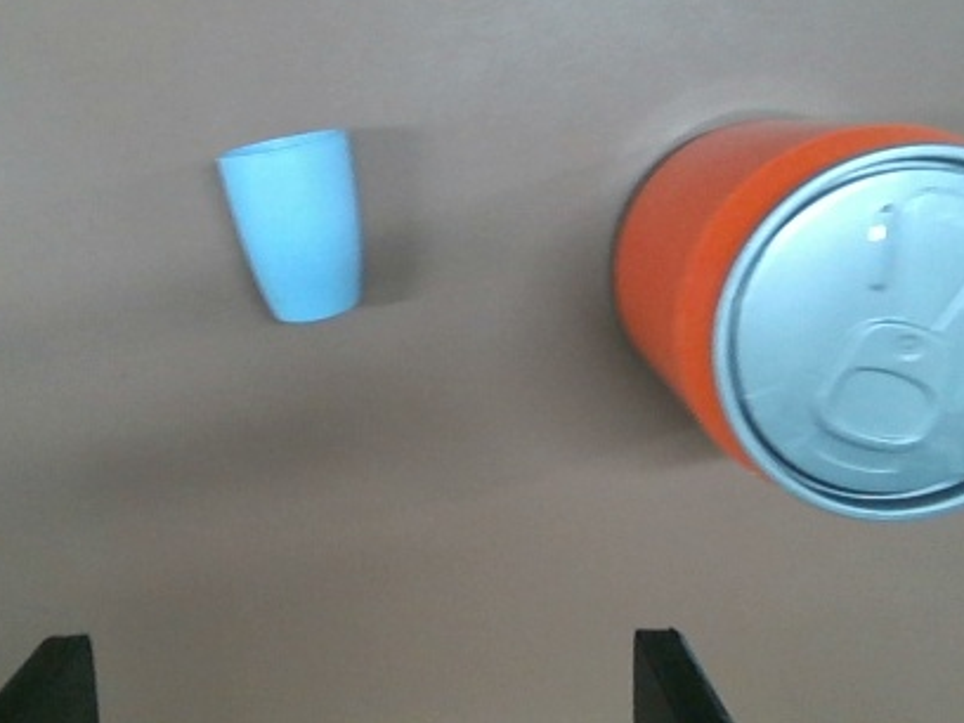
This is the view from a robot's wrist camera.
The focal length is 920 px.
Q: The light blue cup at (291, 185) is the target. How far do I shift sideways and vertically to align?
1: 62 mm to the right / 90 mm down 2: 62 mm to the right / 90 mm up 3: 62 mm to the left / 90 mm up 4: 62 mm to the left / 90 mm down
A: 3
Q: Does the end effector need a leftward or rightward shift to align with the can at (870, 303)?
1: left 2: right
A: 2
Q: camera to the can at (870, 303) distance pls
1: 2254 mm 2: 1264 mm 3: 398 mm 4: 709 mm
A: 3
Q: How much up-down offset separates the can at (870, 303) from the TCP's approach line in the tool frame?
1: 36 mm up 2: 36 mm down
A: 1
